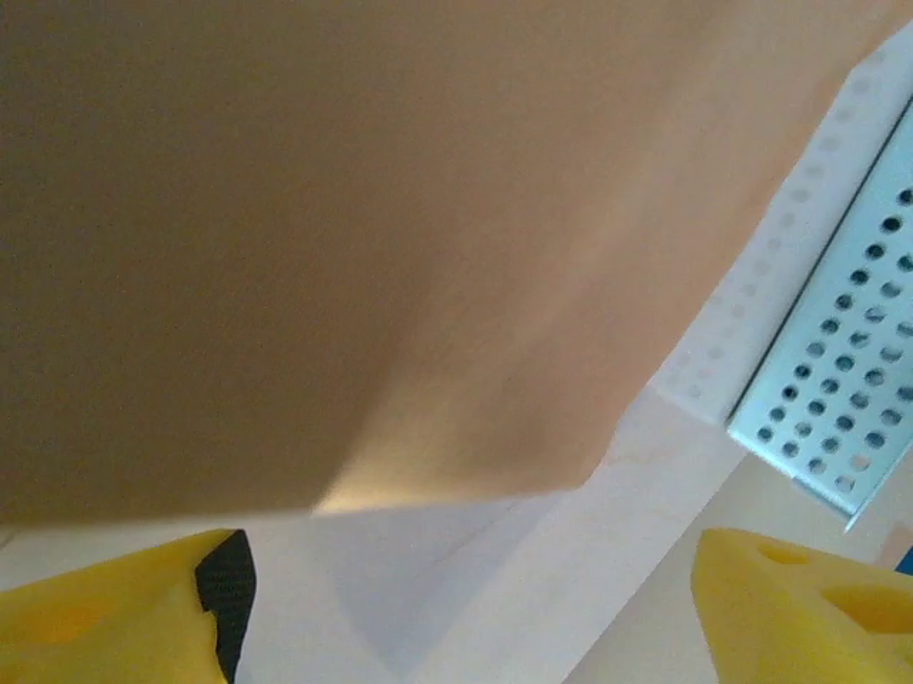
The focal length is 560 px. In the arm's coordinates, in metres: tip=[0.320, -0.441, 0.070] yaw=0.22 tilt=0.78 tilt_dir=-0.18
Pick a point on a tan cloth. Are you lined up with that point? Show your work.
Tan cloth: pixel (371, 241)
Where the gripper would land if lowered straight down: (325, 408)
Offset right in the picture ≈ 0.017 m
Offset up in the picture ≈ 0.033 m
Picture right, in the arm's axes = (cos(yaw), sin(yaw)) = (cos(0.22), sin(0.22)) = (0.976, 0.218)
Picture up, in the arm's axes = (-sin(yaw), cos(yaw)) = (-0.218, 0.976)
Move = offset right × picture right + offset up × picture up = 0.017 × (0.976, 0.218) + 0.033 × (-0.218, 0.976) = (0.009, 0.036) m
Goal = tip + move = (0.320, -0.441) + (0.009, 0.036) = (0.329, -0.405) m
Length of the move = √(0.009² + 0.036²) = 0.037 m
Lined up (within 0.02 m)? 0.037 ≥ 0.02, so no
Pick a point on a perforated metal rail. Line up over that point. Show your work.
Perforated metal rail: pixel (842, 386)
Where the gripper would land if lowered straight down: (325, 408)
Offset right in the picture ≈ 0.269 m
Offset up in the picture ≈ -0.141 m, ignoring height (the point only appears above the landing spot because of the viewpoint)
Picture right, in the arm's axes = (cos(yaw), sin(yaw)) = (cos(0.22), sin(0.22)) = (0.976, 0.218)
Picture up, in the arm's axes = (-sin(yaw), cos(yaw)) = (-0.218, 0.976)
Move = offset right × picture right + offset up × picture up = 0.269 × (0.976, 0.218) + (-0.141) × (-0.218, 0.976) = (0.293, -0.079) m
Goal = tip + move = (0.320, -0.441) + (0.293, -0.079) = (0.613, -0.520) m
Length of the move = √(0.293² + (-0.079)²) = 0.303 m
Lined up to begin with (within 0.02 m)? 0.303 ≥ 0.02, so no
